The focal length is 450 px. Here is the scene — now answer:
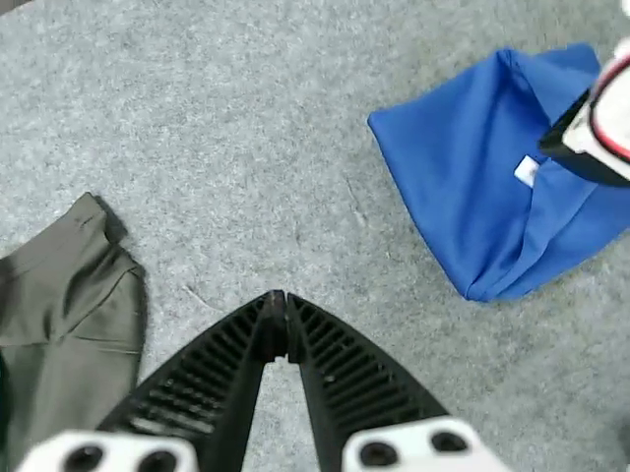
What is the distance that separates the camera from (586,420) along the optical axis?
283 mm

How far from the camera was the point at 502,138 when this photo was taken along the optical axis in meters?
0.315

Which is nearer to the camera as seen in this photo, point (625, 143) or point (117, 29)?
point (625, 143)

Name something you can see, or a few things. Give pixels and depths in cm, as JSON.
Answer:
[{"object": "olive shirt", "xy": [59, 306], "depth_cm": 32.8}]

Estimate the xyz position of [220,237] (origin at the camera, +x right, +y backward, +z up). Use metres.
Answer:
(-0.064, -0.340, -0.005)

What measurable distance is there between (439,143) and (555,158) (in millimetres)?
105

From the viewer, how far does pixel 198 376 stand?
0.095m

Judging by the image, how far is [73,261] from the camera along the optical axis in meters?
0.337

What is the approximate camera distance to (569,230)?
0.955 ft

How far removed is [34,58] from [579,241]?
0.443 metres

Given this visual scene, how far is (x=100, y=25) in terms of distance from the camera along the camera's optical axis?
0.374 meters

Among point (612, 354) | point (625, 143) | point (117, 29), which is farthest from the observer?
point (117, 29)

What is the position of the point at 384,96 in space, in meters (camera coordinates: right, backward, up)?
(0.061, -0.340, 0.101)

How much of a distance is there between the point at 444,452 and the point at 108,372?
30.3 centimetres

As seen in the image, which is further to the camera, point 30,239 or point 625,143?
point 30,239

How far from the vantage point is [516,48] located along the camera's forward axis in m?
0.325

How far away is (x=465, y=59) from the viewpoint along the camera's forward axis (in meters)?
0.332

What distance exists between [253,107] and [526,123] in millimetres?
200
